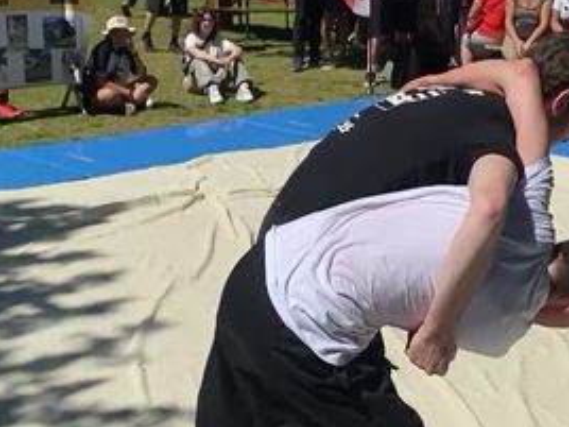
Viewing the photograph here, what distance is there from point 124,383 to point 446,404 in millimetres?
1118

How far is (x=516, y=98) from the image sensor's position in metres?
2.41

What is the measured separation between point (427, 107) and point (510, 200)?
279mm

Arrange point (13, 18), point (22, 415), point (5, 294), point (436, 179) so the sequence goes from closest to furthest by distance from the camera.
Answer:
point (436, 179), point (22, 415), point (5, 294), point (13, 18)

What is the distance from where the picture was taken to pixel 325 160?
241 cm

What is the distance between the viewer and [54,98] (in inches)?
381

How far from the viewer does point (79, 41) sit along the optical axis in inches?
356

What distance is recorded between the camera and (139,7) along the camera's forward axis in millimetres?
16038

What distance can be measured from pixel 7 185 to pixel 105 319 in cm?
213

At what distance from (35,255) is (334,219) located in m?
3.31

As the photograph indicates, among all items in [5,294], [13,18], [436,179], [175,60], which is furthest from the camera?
[175,60]

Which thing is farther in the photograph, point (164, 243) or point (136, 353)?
point (164, 243)

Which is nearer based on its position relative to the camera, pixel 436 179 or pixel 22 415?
pixel 436 179

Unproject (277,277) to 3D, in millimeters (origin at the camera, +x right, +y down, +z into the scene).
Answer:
(-15, 129, 2405)

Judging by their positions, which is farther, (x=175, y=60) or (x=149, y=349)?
(x=175, y=60)

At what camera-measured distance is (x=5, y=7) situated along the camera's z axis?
8582 millimetres

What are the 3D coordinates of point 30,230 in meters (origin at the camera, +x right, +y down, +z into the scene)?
(-1.21, 0.08, 5.73)

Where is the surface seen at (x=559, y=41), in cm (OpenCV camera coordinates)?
(57, -35, 246)

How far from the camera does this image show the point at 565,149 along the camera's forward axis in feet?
25.9

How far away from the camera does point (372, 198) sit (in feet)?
7.50

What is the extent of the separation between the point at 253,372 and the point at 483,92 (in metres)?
0.75

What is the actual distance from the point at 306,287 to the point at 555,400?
201cm

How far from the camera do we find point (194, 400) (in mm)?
4064
